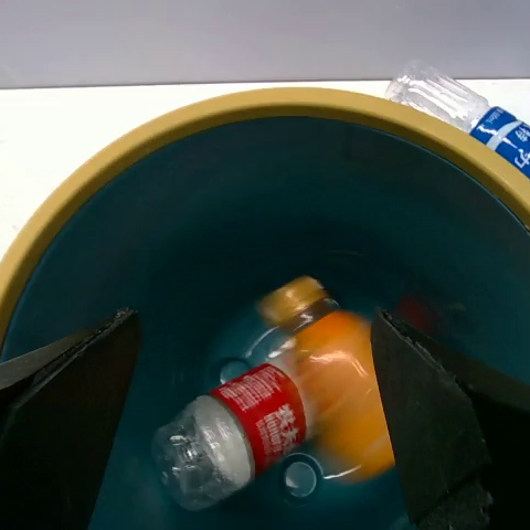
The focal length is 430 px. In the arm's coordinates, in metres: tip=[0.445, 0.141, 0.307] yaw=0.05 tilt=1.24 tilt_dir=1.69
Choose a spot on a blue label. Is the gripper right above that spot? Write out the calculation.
Blue label: pixel (505, 133)
Going straight down, the gripper lands at: (305, 375)
Offset right in the picture ≈ 0.181 m
Offset up in the picture ≈ 0.220 m
Picture right, in the arm's axes = (cos(yaw), sin(yaw)) = (cos(0.05), sin(0.05)) = (0.999, 0.050)
Picture up, in the arm's axes = (-sin(yaw), cos(yaw)) = (-0.050, 0.999)
Move = offset right * picture right + offset up * picture up = 0.181 * (0.999, 0.050) + 0.220 * (-0.050, 0.999) = (0.170, 0.229) m
New position = tip + move = (0.445, 0.141) + (0.170, 0.229) = (0.615, 0.370) m
Distance to move = sqrt(0.170^2 + 0.229^2) = 0.285 m
Lined up (within 0.02 m)? 0.285 >= 0.02, so no
